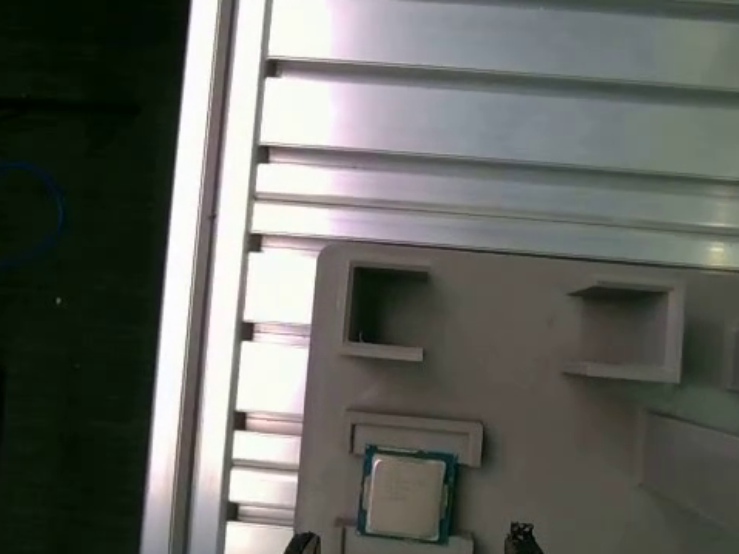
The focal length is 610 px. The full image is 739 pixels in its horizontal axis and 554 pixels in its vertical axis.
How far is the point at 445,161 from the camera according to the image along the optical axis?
0.912ft

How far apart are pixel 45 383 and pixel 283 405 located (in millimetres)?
1049

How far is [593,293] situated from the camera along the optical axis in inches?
9.78

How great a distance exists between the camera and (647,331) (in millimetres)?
238

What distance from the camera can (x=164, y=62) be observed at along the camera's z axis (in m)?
1.189

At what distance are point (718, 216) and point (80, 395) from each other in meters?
1.137

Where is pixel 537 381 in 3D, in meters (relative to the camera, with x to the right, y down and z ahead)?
(0.072, 0.045, 0.258)

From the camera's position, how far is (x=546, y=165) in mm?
274

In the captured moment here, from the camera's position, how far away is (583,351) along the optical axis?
0.259 metres

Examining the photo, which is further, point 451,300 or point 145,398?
point 145,398

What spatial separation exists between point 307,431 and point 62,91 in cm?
116.9

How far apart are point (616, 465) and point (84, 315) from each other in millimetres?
1103

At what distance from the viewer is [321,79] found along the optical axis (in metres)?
0.286

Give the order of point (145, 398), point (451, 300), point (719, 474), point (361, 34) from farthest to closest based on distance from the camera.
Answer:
point (145, 398), point (361, 34), point (451, 300), point (719, 474)

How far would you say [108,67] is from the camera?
1.195 meters

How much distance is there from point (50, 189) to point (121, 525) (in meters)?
0.649

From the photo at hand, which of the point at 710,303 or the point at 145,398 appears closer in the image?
the point at 710,303

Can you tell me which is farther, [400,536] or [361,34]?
[361,34]

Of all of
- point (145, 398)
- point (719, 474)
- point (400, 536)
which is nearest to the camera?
point (719, 474)

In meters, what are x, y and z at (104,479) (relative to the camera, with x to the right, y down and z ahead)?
(-0.494, 0.376, 1.114)

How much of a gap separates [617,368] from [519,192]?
0.093 meters

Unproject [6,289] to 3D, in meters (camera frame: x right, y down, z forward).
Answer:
(-0.689, 0.024, 1.161)

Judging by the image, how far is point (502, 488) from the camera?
0.254 meters
